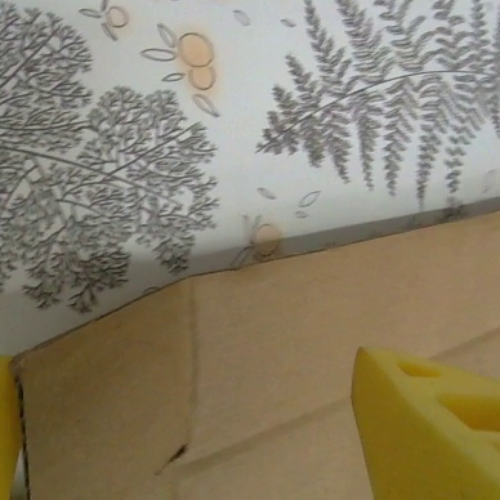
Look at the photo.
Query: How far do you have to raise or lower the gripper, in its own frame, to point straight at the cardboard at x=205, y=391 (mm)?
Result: 34 millimetres down
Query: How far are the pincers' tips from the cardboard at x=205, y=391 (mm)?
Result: 44 millimetres
